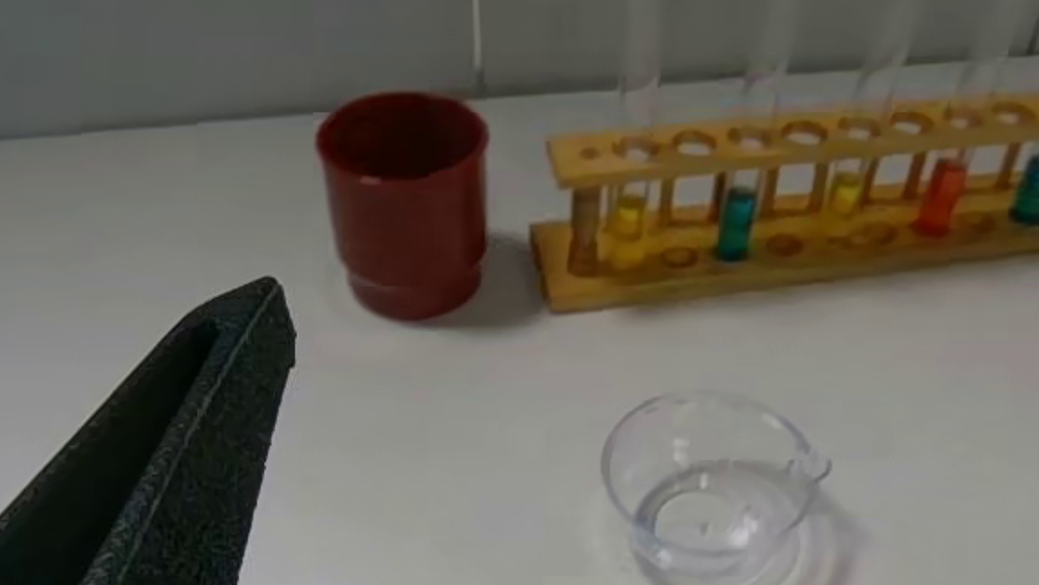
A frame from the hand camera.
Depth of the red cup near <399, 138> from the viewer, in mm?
593mm
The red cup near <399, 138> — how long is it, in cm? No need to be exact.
11cm
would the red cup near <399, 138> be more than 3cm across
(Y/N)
Y
